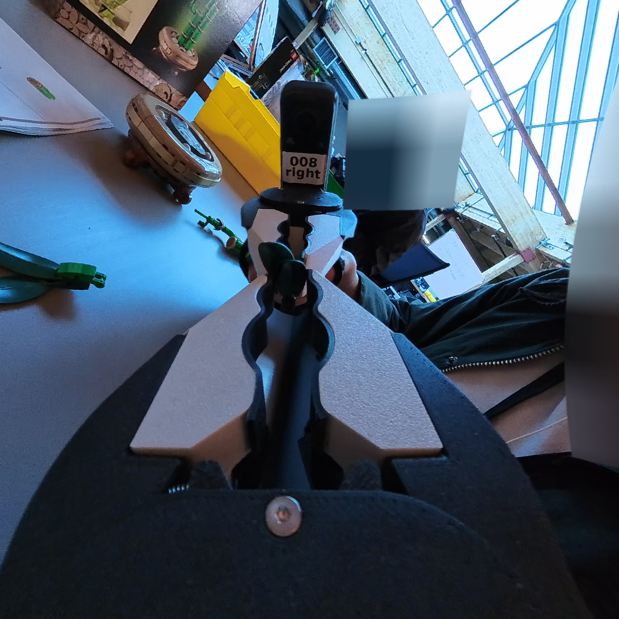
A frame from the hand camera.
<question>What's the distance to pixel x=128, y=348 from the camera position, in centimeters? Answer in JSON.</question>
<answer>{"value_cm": 17.4}</answer>
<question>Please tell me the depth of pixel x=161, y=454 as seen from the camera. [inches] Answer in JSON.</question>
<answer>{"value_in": 2.5}</answer>
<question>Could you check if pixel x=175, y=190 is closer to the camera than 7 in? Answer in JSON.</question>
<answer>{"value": false}</answer>
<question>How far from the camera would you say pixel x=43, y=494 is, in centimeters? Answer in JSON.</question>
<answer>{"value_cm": 5.5}</answer>
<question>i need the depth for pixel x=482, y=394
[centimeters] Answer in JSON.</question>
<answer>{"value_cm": 31.6}</answer>
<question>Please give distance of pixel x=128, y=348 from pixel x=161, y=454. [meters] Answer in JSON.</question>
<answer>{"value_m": 0.135}</answer>
